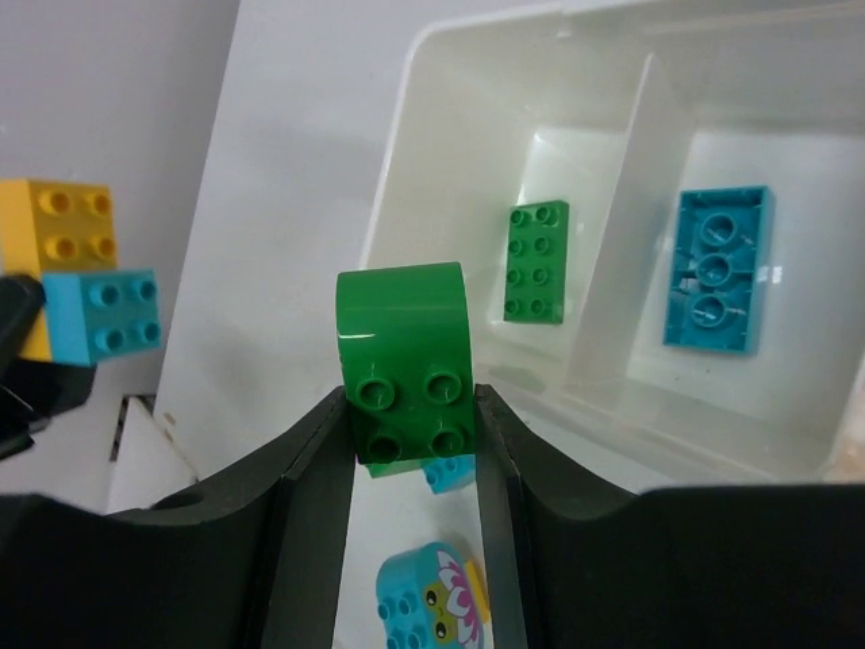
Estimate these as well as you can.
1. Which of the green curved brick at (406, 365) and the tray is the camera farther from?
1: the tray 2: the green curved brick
1
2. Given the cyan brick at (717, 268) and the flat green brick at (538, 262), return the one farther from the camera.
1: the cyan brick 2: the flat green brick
2
